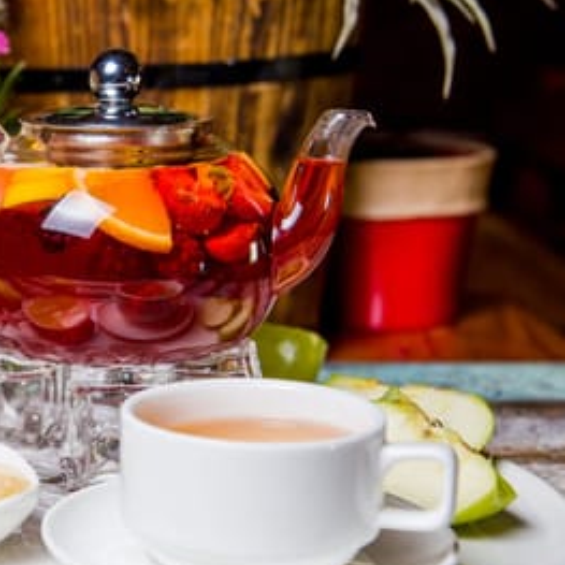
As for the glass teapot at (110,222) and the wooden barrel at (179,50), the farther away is the wooden barrel.
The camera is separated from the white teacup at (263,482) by 83 centimeters.
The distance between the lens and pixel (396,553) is 90 centimeters.
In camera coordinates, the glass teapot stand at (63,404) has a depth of 102 centimeters.
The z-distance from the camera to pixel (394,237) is 146 centimeters.
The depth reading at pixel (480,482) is 95 centimeters.
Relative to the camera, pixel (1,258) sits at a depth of 101 centimeters.
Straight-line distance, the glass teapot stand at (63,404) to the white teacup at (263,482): 20 centimeters.
